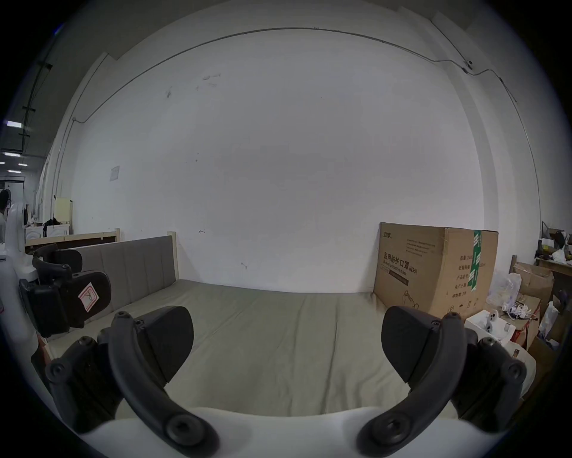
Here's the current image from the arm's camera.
How far is point (x=393, y=292) beyond point (x=365, y=368) as seen from the camera? -> Point (x=393, y=292) is farther by 378 mm.
Can you tell how far point (x=298, y=192) is from the camera? -> 1081 mm from the camera.
Please report the distance between the lens and point (x=283, y=286). -> About 1121 mm.
Estimate the distance between the camera and point (x=276, y=177). -> Roughly 1086 mm.
Quick one: depth of point (x=416, y=215)? -> The camera is 1011 mm from point (x=416, y=215).
